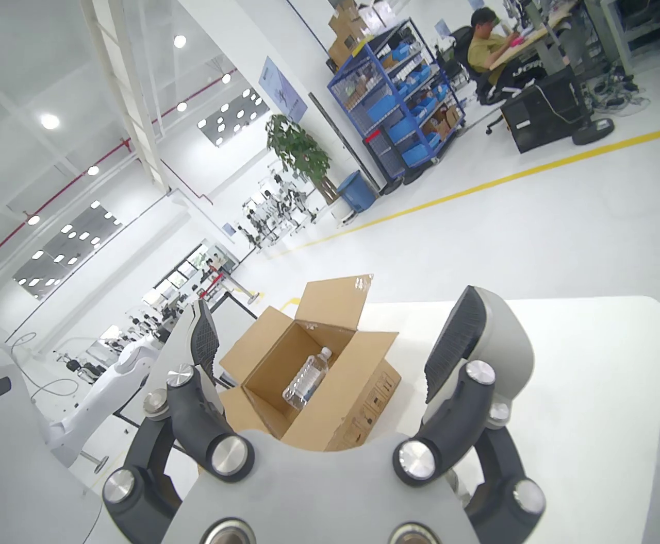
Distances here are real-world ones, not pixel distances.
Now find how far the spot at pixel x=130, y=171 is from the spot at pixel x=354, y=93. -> Approximately 530.5 centimeters.
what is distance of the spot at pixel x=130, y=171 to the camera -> Approximately 541.5 centimeters.
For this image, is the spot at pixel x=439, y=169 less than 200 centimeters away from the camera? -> No.
